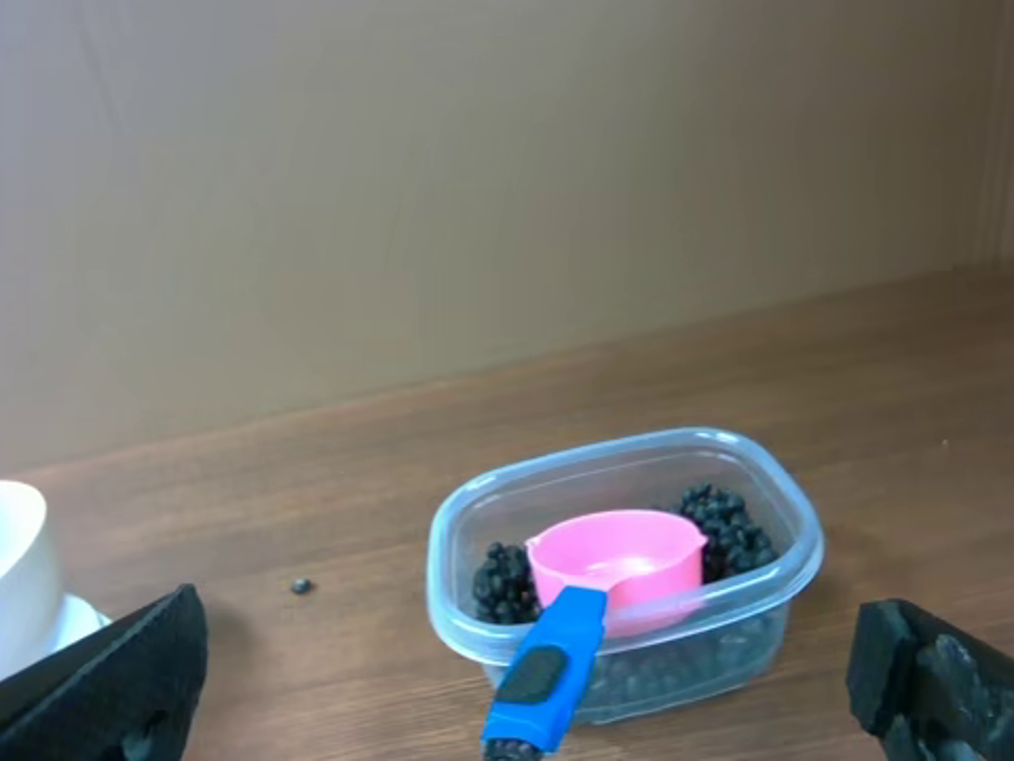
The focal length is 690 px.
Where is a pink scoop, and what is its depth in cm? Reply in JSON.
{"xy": [624, 552], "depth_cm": 31.4}
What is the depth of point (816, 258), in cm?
63.5
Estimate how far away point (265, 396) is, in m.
0.62
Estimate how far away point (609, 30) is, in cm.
53.1
